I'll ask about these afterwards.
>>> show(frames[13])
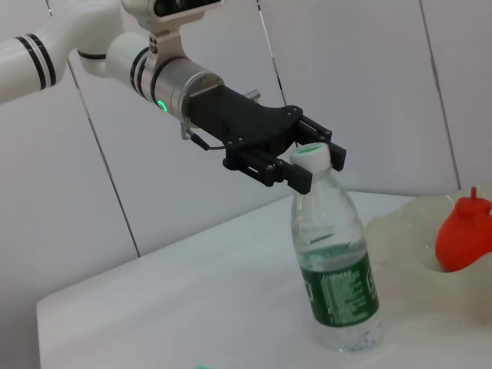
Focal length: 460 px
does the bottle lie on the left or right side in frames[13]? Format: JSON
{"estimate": "right"}
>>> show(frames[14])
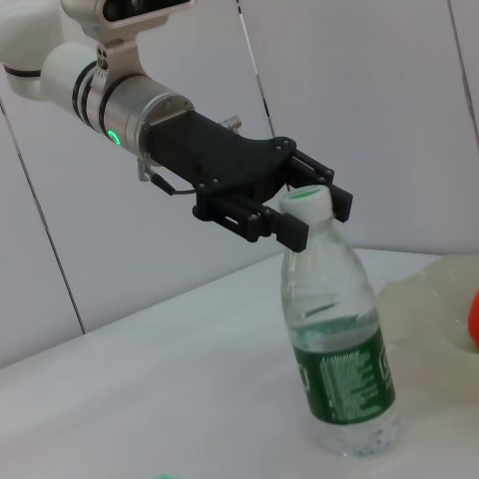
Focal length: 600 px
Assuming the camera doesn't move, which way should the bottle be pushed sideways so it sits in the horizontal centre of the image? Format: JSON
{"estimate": "left"}
